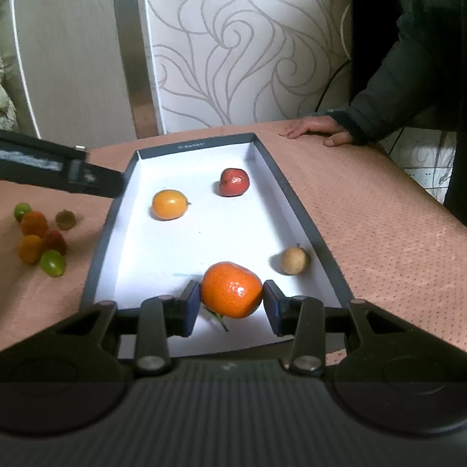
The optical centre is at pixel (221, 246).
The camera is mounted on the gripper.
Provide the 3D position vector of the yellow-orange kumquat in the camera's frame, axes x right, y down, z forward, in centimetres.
(-6.1, -1.6, 26.7)

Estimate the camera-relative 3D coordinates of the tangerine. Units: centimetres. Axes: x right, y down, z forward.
(0.1, 3.5, 13.2)

